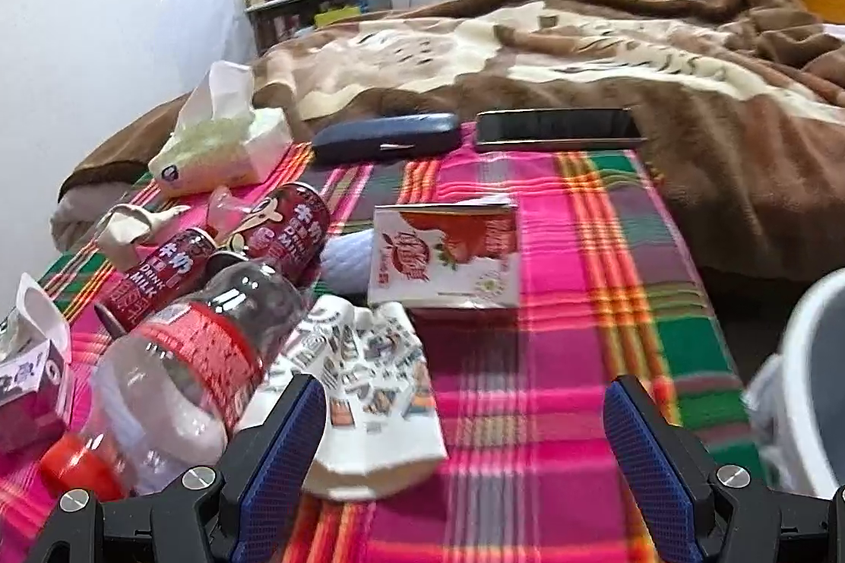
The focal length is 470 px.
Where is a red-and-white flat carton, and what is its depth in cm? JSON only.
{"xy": [445, 259], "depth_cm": 21.7}
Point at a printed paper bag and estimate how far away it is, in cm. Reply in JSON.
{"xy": [373, 400], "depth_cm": 18.5}
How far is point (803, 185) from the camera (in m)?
0.517
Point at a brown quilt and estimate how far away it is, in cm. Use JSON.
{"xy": [700, 80], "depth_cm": 62.0}
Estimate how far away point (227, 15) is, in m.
1.875
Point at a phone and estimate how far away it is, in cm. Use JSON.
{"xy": [555, 128], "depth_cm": 41.1}
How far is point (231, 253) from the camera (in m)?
0.231
